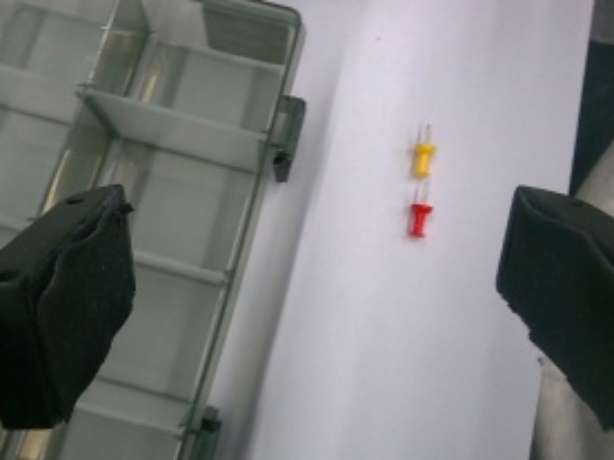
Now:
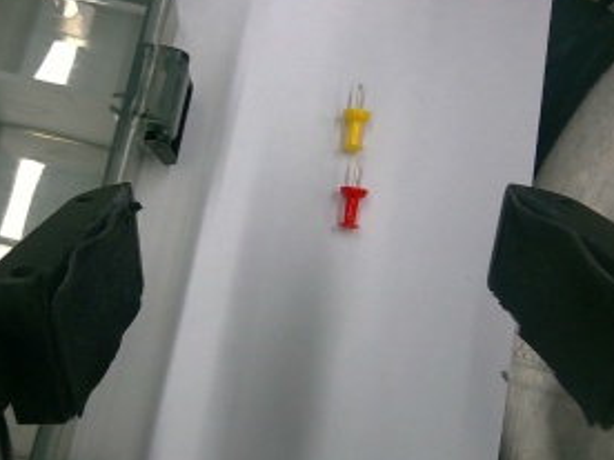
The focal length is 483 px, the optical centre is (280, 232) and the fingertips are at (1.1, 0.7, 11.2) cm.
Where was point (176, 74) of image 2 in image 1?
[298, 116]
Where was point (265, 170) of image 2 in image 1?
[351, 189]
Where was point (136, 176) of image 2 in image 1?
[263, 191]
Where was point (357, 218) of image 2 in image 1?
[423, 229]
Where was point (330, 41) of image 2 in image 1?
[404, 90]
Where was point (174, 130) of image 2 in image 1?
[294, 157]
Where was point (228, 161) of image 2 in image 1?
[324, 181]
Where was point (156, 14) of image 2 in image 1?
[290, 73]
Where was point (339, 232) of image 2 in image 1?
[408, 239]
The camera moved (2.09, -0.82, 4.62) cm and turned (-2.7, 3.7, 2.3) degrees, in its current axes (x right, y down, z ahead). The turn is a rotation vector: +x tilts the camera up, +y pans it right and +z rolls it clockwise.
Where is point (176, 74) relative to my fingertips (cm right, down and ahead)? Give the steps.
Match in image 1: (298, 116)
Lens distortion: small
Corrected for the turn = (298, 116) rotated by (2.7, -3.7, -2.3) degrees = (262, 92)
Disparity in x = 262 - 176 = 86 px
Pixels from centre = 262 - 280 = -18 px
Depth = (focal length · move right - pixels from centre · move ahead) / disparity = (483 · 2.09 - (-18) · 4.62) / 86 = (1009.47 - (-83.16)) / 86 = 1092.63 / 86 = 12.7 cm
Right of the camera = (x - centre x) · depth / focal length = (176 - 280) · 12.7 / 483 = -2.7 cm
Down from the camera = (y - centre y) · depth / focal length = (74 - 232) · 12.7 / 483 = -4.2 cm
From the fingertips = (right, down, depth) - fingertips = (-2.7, -4.2, 12.7) - (1.1, 0.7, 11.2) = (-3.8, -4.9, 1.5) cm
If I closed now, would that point be between the fingertips? no
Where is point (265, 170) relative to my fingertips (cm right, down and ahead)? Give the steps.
Match in image 1: (351, 189)
Lens distortion: small
Corrected for the turn = (351, 189) rotated by (2.7, -3.7, -2.3) degrees = (317, 164)
Disparity in x = 317 - 265 = 52 px
Pixels from centre = 317 - 280 = 37 px
Depth = (focal length · move right - pixels from centre · move ahead) / disparity = (483 · 2.09 - 37 · 4.62) / 52 = (1009.47 - 170.94) / 52 = 838.53 / 52 = 16.1 cm
Right of the camera = (x - centre x) · depth / focal length = (265 - 280) · 16.1 / 483 = -0.5 cm
Down from the camera = (y - centre y) · depth / focal length = (170 - 232) · 16.1 / 483 = -2.1 cm
From the fingertips = (right, down, depth) - fingertips = (-0.5, -2.1, 16.1) - (1.1, 0.7, 11.2) = (-1.6, -2.8, 4.9) cm
If I closed now, would that point be between the fingertips? no
